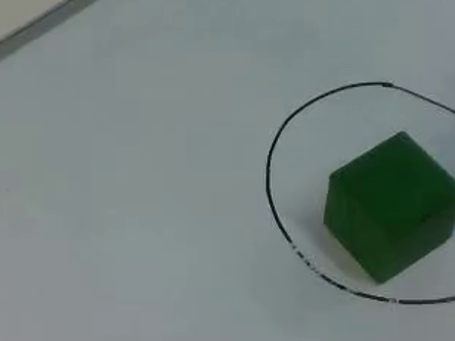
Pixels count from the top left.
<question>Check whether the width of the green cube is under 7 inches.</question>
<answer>Yes</answer>
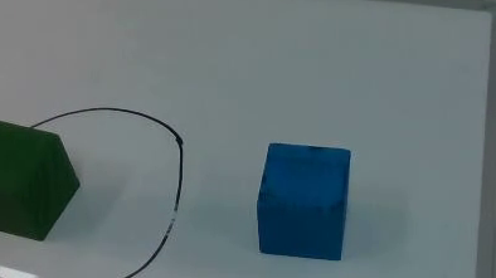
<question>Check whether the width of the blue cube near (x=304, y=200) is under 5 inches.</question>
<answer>Yes</answer>
